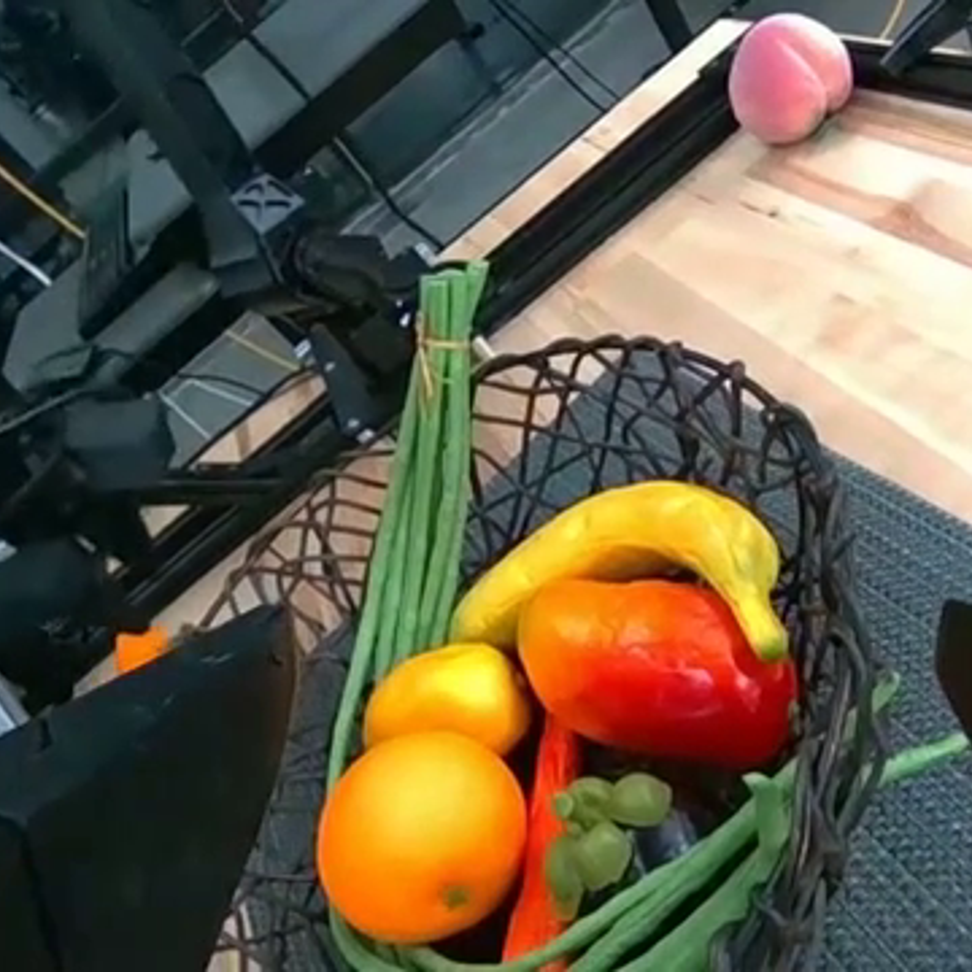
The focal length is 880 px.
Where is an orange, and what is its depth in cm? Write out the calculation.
Location: (419, 851)
Opposite edges: (319, 838), (525, 838)
Span in pixels = 525 - 319 = 206 px
Actual span ≈ 7.5 cm
Depth = focal length · actual span / span in pixels = 880 · 7.5 / 206 = 32.0 cm
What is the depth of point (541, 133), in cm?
319.1
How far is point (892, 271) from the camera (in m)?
0.467
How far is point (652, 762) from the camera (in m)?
0.322
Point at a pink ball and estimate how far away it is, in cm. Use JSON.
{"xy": [789, 79], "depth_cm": 56.6}
